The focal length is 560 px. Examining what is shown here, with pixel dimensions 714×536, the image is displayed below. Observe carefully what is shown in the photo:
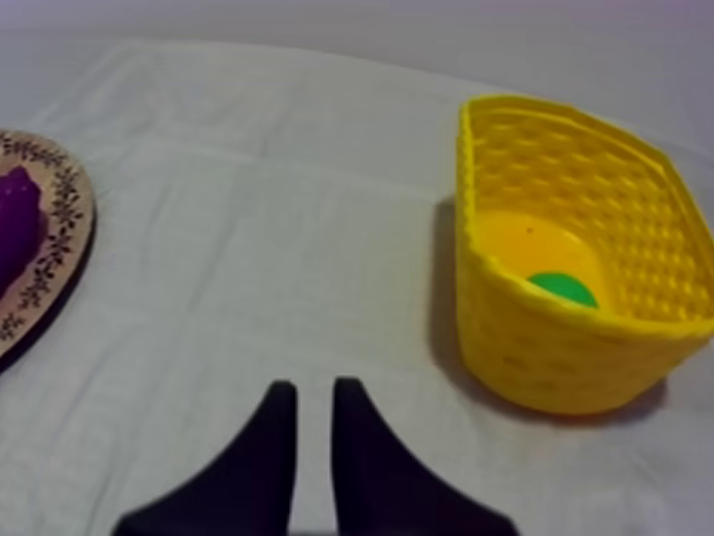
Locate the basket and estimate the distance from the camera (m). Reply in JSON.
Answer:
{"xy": [553, 357], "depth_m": 0.264}

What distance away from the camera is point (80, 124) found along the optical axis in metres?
0.448

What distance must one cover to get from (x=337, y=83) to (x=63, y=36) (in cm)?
35.6

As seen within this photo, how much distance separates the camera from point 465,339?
31.4 cm

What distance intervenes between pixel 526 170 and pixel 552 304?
20.8cm

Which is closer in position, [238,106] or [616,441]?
[616,441]

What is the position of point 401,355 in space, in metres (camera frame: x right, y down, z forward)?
(0.027, 0.053, 0.331)

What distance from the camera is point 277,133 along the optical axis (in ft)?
1.567

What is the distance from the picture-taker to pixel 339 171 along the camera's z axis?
0.451m

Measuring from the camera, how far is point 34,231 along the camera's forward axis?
319mm

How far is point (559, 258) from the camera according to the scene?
1.373 feet

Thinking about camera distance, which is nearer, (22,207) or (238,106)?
(22,207)

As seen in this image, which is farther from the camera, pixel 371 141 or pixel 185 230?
pixel 371 141

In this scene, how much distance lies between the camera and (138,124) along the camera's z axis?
0.459 meters

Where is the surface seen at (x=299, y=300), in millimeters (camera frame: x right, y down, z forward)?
(-36, 20, 348)

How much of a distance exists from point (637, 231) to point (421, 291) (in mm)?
181

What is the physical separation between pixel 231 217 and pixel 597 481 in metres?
0.301

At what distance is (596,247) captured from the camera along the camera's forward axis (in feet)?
1.394
